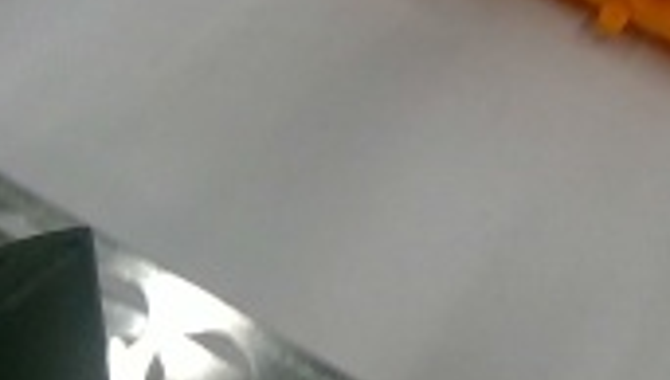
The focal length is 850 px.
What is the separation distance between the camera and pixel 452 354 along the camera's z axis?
0.783 feet

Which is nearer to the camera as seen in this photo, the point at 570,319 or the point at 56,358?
the point at 56,358

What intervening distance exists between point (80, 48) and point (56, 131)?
0.04 metres

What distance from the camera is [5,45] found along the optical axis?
0.974 feet

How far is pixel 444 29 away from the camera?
12.32 inches

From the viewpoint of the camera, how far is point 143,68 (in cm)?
29.4

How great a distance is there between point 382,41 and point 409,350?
12.1cm

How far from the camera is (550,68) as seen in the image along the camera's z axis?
1.000ft

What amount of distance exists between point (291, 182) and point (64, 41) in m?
0.10

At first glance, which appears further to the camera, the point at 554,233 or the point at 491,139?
the point at 491,139

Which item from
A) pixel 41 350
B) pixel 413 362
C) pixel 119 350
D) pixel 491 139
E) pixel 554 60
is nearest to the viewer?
pixel 41 350

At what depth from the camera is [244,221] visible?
0.26 meters

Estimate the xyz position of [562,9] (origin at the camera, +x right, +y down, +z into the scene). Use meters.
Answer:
(0.089, -0.070, 0.322)

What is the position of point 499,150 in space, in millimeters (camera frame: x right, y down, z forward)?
(56, -13, 281)

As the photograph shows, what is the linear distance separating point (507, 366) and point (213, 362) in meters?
0.11

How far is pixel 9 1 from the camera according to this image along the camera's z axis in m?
0.31

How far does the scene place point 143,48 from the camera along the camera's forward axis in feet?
0.98

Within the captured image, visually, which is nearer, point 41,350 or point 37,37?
point 41,350

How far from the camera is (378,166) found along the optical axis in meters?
0.28

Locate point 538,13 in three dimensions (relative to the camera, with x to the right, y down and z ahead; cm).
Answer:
(7.9, -6.8, 32.0)

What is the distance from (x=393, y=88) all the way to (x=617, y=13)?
0.09m

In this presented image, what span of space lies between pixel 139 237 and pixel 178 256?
14 millimetres

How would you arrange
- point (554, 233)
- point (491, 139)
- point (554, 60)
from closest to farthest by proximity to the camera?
point (554, 233), point (491, 139), point (554, 60)
